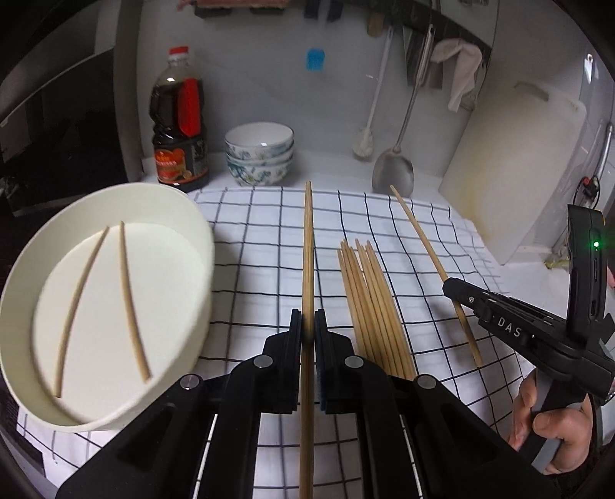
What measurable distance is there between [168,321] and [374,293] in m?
0.225

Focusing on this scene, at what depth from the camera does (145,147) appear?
374 mm

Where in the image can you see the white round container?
[200, 245]

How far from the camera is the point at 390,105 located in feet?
1.260

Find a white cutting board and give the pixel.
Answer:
(511, 169)

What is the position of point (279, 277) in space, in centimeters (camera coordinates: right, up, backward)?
(-3.3, -2.4, -26.9)

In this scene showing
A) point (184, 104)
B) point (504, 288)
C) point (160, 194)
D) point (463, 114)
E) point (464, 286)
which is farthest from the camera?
point (463, 114)

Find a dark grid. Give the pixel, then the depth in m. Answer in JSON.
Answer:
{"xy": [253, 230], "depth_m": 0.317}

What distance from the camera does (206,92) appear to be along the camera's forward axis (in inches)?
13.00

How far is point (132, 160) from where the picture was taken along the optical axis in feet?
1.121

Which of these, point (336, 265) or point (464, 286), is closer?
point (464, 286)

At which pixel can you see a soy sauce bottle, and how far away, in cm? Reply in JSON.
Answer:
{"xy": [178, 123], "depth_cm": 29.0}

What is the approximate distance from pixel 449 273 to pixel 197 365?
0.350 metres

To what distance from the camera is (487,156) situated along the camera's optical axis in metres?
0.362

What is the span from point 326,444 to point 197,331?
0.139m

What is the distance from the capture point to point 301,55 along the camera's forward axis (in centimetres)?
30.7

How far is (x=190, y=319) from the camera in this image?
13.1 cm

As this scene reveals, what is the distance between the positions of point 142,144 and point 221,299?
16.04 inches

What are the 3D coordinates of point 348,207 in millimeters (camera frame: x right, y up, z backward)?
(67, 80, -374)

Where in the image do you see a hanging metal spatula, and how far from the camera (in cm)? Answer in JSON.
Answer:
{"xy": [393, 169], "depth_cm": 39.9}

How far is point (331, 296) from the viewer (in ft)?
0.858
